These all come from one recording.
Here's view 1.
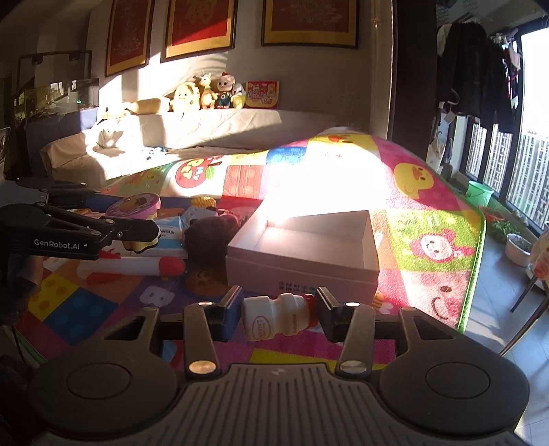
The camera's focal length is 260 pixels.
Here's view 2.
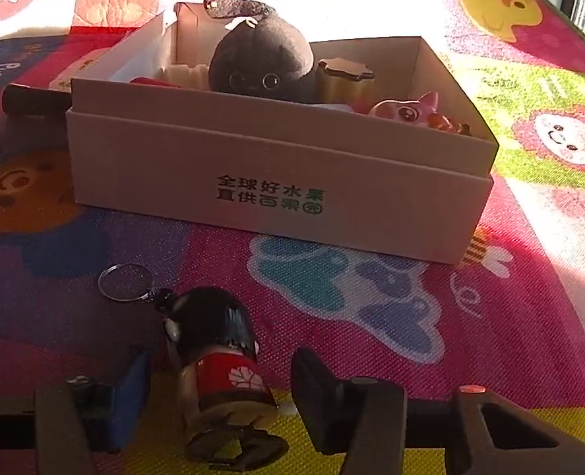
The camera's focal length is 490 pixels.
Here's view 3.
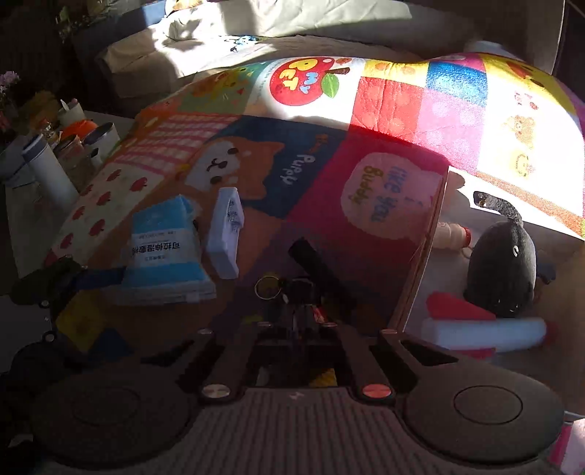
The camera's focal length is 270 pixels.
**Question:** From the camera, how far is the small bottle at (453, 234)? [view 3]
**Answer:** about 23.4 centimetres

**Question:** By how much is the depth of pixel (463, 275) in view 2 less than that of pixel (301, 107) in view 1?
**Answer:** 139.0 centimetres

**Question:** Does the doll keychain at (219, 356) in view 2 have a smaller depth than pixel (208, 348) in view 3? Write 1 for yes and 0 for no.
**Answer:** 0

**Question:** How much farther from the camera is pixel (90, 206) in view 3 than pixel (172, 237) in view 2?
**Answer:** 10.9 centimetres

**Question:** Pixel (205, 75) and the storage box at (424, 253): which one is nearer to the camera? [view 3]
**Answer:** the storage box at (424, 253)

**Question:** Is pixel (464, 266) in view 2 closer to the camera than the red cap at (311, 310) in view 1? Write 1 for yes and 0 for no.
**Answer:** 0

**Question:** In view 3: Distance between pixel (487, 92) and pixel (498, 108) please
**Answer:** about 3.1 centimetres

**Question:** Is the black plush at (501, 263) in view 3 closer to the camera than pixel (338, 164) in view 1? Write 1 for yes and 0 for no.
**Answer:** 1

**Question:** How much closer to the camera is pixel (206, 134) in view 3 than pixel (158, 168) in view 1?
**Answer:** 31.3 centimetres

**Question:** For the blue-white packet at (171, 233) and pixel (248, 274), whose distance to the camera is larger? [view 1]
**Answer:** the blue-white packet at (171, 233)

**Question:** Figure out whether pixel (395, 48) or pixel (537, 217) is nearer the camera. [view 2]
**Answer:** pixel (537, 217)

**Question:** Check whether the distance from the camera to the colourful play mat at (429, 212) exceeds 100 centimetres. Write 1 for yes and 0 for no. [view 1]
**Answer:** 0

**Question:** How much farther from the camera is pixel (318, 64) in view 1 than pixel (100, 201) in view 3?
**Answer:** 112.6 centimetres

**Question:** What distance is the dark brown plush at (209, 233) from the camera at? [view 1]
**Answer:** about 36.6 centimetres

